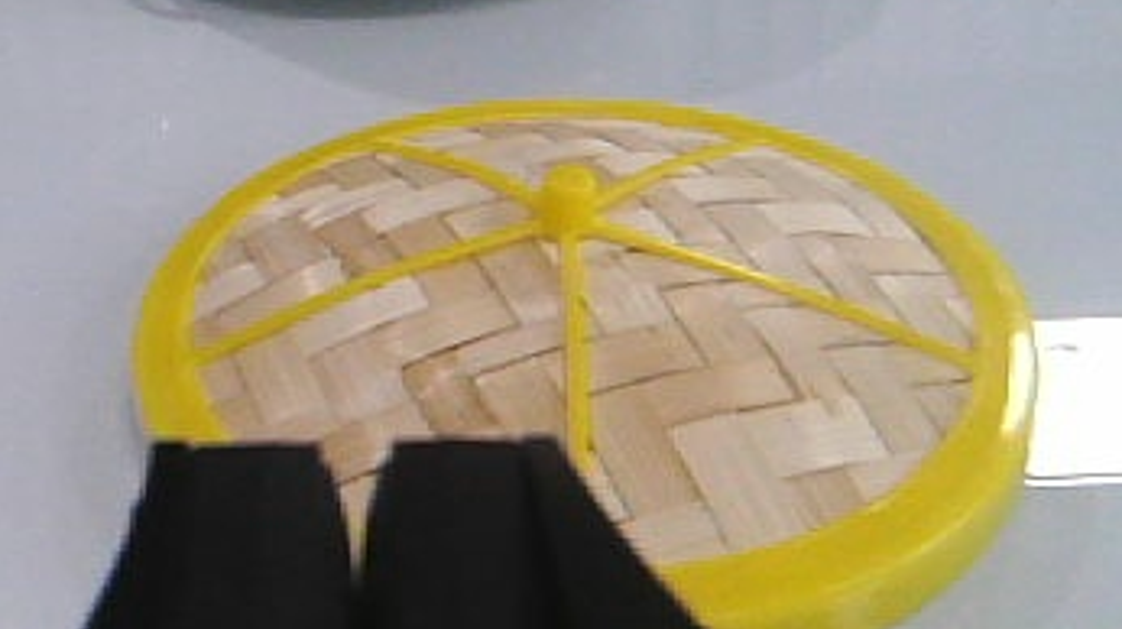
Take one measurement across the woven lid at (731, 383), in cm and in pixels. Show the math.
Physical size ~ 21.6 cm
Edge pixels: (221, 203), (1016, 485)
Size in the image = sqrt((1016 - 221)**2 + (485 - 203)**2) = 844 px
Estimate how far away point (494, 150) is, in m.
0.449
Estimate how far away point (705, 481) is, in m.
0.333
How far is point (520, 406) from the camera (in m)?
0.350
